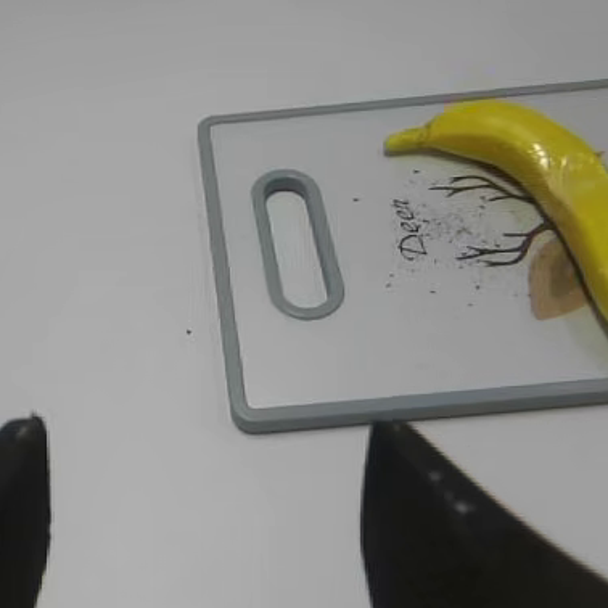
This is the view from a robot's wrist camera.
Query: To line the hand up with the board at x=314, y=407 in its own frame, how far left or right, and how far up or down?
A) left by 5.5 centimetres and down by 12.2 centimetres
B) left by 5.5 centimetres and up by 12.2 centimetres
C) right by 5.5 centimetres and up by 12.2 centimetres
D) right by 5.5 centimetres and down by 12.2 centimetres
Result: D)
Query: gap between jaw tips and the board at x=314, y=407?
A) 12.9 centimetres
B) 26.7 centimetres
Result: B)
